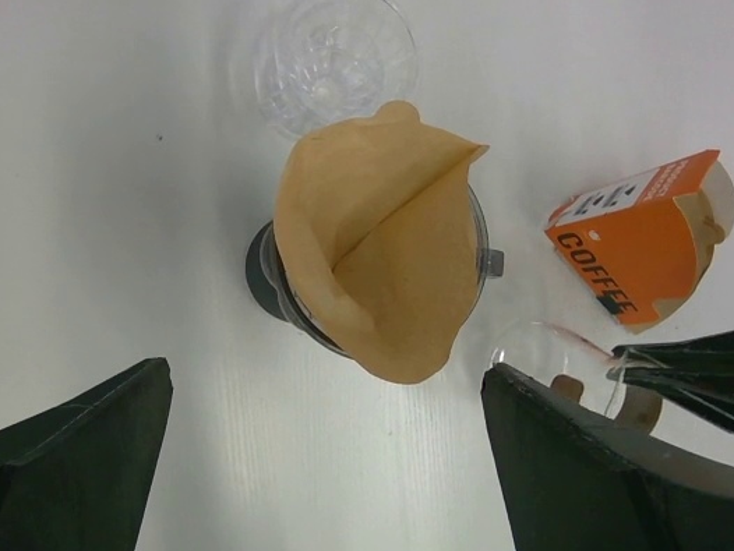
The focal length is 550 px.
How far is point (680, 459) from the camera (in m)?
0.083
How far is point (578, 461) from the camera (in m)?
0.091
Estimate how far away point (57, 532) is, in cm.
8.9
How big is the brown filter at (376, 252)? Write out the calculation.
Physical size ≈ 10.9 cm
Edges: (369, 371), (385, 105)
Apparent size = √((385 - 369)² + (371 - 105)²) = 266 px
